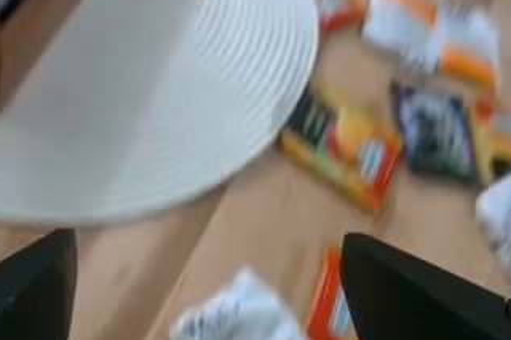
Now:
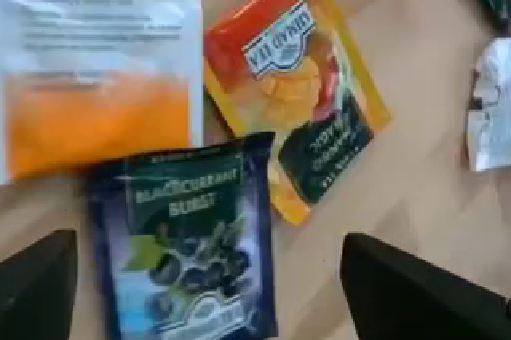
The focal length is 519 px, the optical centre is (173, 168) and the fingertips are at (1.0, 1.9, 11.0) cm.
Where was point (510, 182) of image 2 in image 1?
out of view
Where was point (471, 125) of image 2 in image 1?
[503, 259]
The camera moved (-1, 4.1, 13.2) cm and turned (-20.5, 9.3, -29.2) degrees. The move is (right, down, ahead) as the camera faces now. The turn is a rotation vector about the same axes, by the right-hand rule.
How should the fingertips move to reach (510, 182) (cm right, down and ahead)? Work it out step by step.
Match in image 1: out of view, so can't triangulate
Estimated depth ≈ 28.0 cm
Right of the camera ≈ 18.4 cm
Down from the camera ≈ 0.8 cm
From the fingertips = (right, down, depth) − fingertips = (18.4, 0.8, 28.0) − (1.0, 1.9, 11.0) = (17.4, -1.1, 17.0) cm
If I closed now, would that point be between the fingertips? no
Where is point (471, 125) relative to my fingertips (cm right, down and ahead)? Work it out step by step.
Match in image 1: (503, 259)
Lens distortion: small
Without the rotation = (503, 259) rotated by (20.5, -9.3, 29.2) degrees = (355, 192)
Parallax in x = 355 − 471 = -116 px
Pixels from centre = 355 − 173 = 182 px
Depth = (focal length × move right − pixels from centre × move ahead) ÷ parallax = (519 × (-1) − 182 × 13.2) ÷ (-116) = (-519 − 2402.4) ÷ (-116) = -2921.4 ÷ (-116) = 25.2 cm
Right of the camera = (x − centre x) × depth ÷ focal length = (471 − 173) × 25.2 ÷ 519 = 14.5 cm
Down from the camera = (y − centre y) × depth ÷ focal length = (125 − 168) × 25.2 ÷ 519 = -2.1 cm
From the fingertips = (right, down, depth) − fingertips = (14.5, -2.1, 25.2) − (1.0, 1.9, 11.0) = (13.5, -4.0, 14.2) cm
If I closed now, would that point be between the fingertips? no
